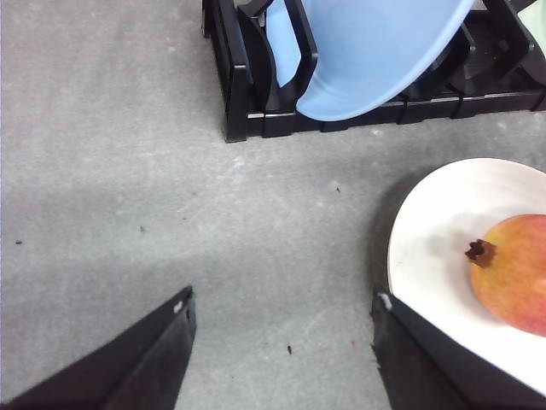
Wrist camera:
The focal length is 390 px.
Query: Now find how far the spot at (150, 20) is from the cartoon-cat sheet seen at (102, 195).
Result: I can't tell, because I don't see any cartoon-cat sheet.
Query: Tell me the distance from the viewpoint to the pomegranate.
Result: Somewhere near 23.0 centimeters.
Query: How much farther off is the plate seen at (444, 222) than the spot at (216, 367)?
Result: It's 6.9 centimeters farther away.
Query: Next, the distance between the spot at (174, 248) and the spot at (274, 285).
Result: I get 7.2 centimeters.
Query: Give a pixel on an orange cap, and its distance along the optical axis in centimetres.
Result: I can't see the orange cap here.
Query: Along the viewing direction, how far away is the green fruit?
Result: I don't see the green fruit anywhere in the frame.
